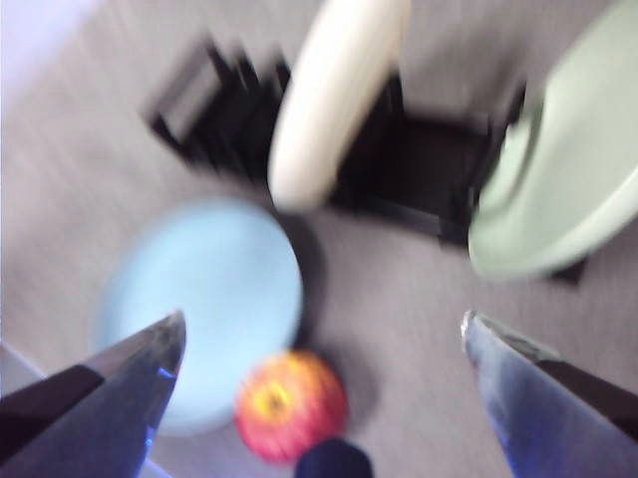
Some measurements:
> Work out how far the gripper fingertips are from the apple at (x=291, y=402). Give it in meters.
0.163 m
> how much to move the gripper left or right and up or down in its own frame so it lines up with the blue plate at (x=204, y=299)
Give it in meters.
0.110 m left, 0.128 m down
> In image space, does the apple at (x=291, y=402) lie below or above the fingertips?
below
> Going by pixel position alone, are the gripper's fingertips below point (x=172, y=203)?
yes
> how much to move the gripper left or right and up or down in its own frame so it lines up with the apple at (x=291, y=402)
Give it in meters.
0.021 m left, 0.122 m down
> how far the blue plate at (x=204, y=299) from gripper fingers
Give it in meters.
0.299 m
